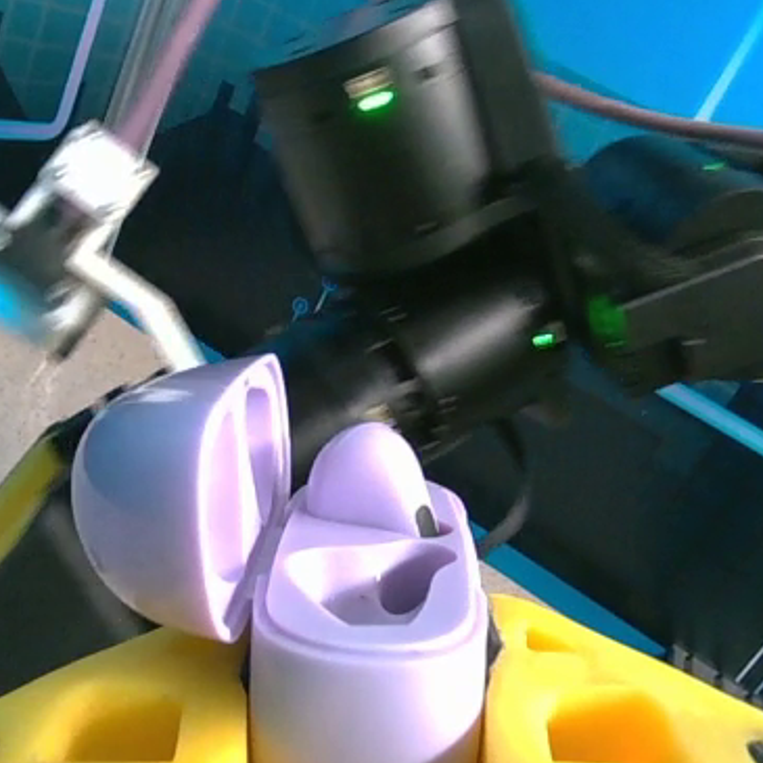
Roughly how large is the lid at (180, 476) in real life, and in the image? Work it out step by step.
Actual size ~ 2.4 cm
Endpoints: (180, 373), (180, 628)
Size in the image = 628 - 373 = 255 px
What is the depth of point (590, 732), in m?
0.07
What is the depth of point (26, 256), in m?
0.20
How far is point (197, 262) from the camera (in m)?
0.89
